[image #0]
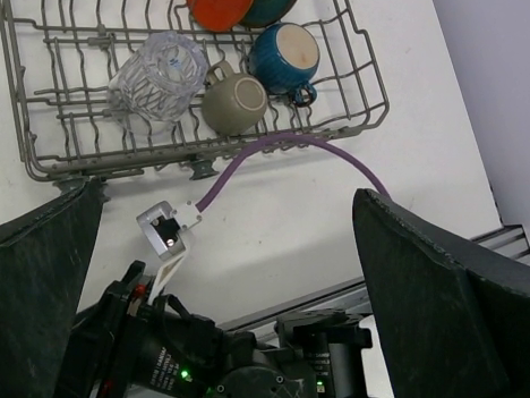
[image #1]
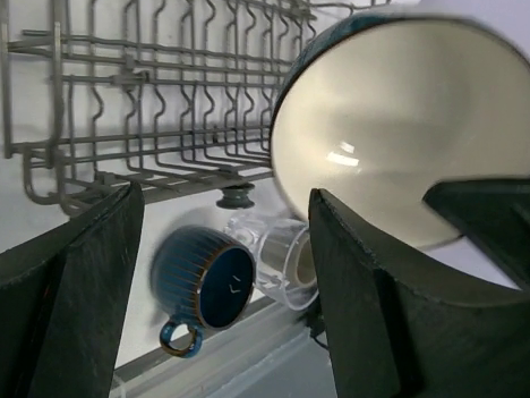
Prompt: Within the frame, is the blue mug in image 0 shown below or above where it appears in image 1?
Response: above

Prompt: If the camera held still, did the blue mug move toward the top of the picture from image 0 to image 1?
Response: no

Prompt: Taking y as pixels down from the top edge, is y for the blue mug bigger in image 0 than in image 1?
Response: no

